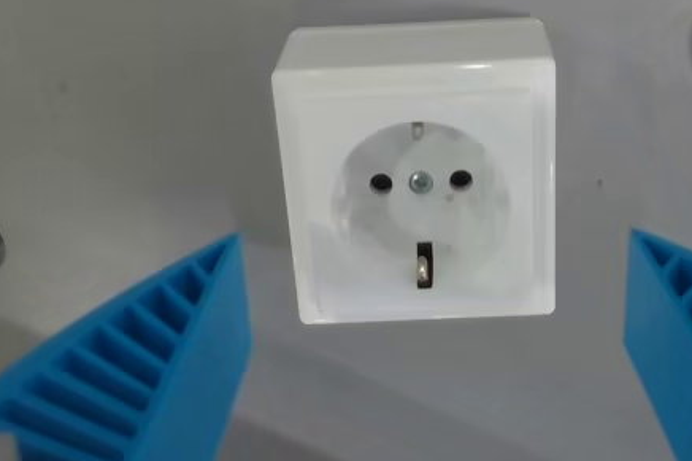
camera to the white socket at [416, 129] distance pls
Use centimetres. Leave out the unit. 22.1
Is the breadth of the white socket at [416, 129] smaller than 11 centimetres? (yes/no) Yes
